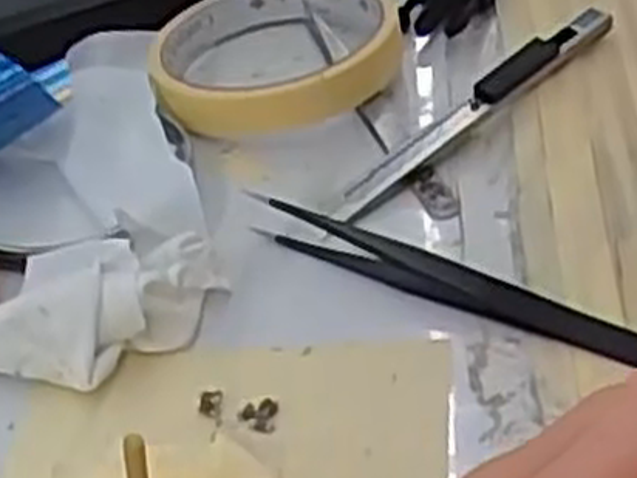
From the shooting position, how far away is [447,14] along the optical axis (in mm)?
441

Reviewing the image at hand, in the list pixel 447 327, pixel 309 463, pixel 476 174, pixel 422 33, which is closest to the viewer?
pixel 309 463

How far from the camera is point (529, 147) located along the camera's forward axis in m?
0.38

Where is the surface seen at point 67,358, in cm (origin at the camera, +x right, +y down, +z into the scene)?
(-6.6, 3.1, 31.7)

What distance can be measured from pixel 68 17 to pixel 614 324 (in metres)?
0.24

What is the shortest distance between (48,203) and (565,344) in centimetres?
16.9

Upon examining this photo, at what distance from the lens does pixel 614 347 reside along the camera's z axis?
0.31 meters

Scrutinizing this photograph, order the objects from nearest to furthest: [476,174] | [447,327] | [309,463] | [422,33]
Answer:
1. [309,463]
2. [447,327]
3. [476,174]
4. [422,33]

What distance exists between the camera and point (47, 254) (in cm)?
35.3

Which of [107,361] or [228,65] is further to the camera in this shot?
[228,65]

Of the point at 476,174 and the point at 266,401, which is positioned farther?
the point at 476,174

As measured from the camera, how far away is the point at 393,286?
34.1 centimetres

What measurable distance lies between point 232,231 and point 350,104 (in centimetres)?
6.6

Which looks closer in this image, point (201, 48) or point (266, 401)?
point (266, 401)

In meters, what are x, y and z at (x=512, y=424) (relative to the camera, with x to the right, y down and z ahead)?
(0.048, 0.046, 0.299)

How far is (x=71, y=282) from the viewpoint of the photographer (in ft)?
1.06

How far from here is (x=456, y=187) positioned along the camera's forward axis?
0.37 m

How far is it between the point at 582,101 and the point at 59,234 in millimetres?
172

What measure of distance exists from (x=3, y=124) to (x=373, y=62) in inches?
4.73

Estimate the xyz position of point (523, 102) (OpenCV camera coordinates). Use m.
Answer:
(0.067, -0.044, 0.394)

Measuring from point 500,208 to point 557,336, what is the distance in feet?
0.19

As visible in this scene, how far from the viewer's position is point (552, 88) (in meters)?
0.40

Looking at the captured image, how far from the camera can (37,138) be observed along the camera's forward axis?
401mm
